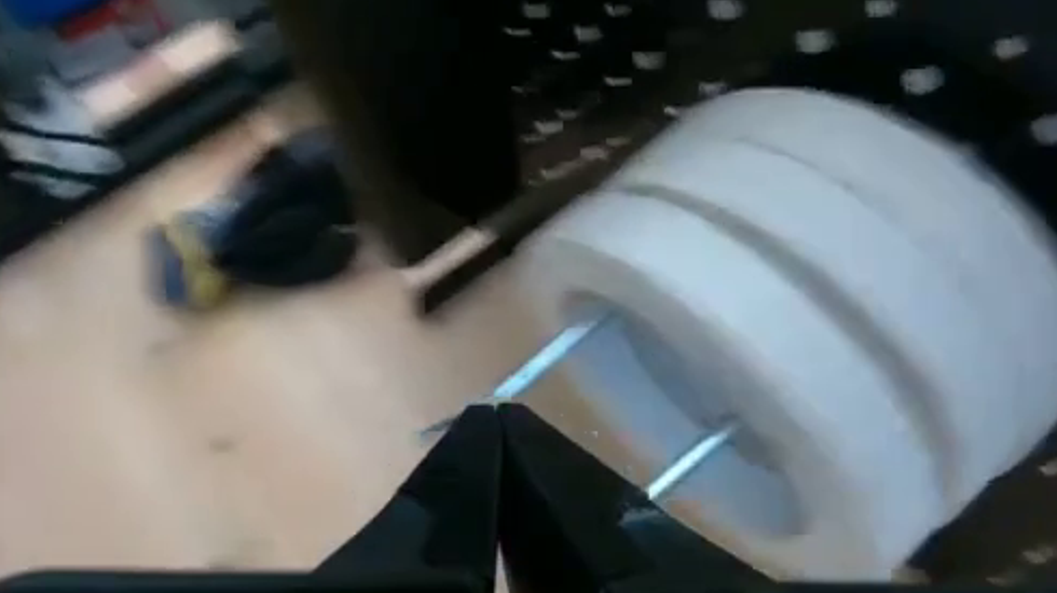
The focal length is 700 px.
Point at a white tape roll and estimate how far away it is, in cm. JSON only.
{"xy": [723, 352], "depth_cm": 13.2}
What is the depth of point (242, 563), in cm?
34.1
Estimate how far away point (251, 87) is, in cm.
57.4
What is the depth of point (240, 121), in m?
0.572
